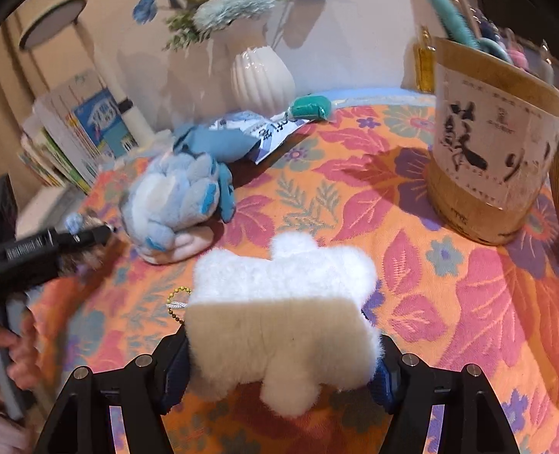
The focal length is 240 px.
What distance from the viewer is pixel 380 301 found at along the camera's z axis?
0.397 feet

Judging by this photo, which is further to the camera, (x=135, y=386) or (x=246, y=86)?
(x=246, y=86)

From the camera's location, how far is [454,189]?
12.1 centimetres

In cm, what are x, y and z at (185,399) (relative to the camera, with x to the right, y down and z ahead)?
(-5.7, 10.3, 10.8)

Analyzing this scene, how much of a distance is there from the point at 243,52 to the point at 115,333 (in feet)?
1.187

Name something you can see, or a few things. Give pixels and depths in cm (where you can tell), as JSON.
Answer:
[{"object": "flowered worktop", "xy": [463, 286], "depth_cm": 10.8}, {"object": "blue plush", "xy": [173, 205], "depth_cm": 15.4}, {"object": "white plush", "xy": [283, 309], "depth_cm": 8.2}, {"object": "cardboard tub", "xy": [494, 151]}]

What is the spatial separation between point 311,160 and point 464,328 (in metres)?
0.195

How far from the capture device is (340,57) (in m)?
0.342

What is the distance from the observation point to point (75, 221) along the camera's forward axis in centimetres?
16.5

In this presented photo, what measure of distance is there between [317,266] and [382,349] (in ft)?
0.142

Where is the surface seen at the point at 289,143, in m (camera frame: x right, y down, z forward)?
(0.012, -0.098, 0.264)

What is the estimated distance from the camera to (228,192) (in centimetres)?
19.1

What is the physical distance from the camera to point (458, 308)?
101 millimetres

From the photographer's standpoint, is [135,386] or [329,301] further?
[329,301]

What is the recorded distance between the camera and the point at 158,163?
201mm

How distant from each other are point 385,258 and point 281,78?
28.2cm

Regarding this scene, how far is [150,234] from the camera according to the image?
16.4 centimetres

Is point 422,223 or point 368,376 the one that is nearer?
point 368,376
